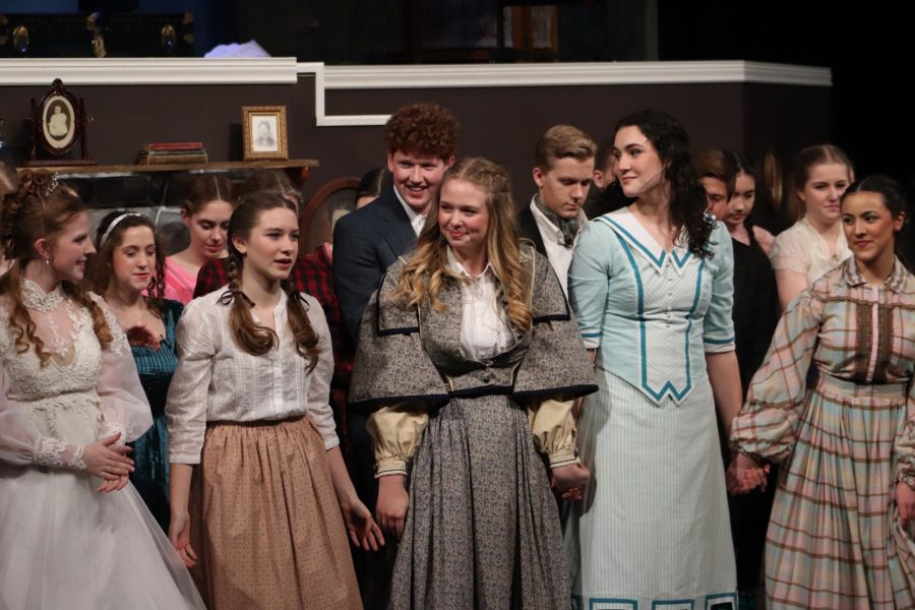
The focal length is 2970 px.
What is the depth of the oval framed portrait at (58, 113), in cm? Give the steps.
Endpoints: (56, 79), (58, 158)
Actual size: about 34.0 cm
Size in pixels = sqrt((58 - 56)^2 + (158 - 79)^2) = 79 px
Depth = focal length * actual size / size in pixels = 2970 * 34.0 / 79 = 1278.2 cm
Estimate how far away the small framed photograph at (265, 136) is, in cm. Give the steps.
Endpoints: (265, 106), (265, 160)
Actual size: about 25.1 cm
Size in pixels = 160 - 106 = 54 px
Depth = focal length * actual size / size in pixels = 2970 * 25.1 / 54 = 1380.5 cm
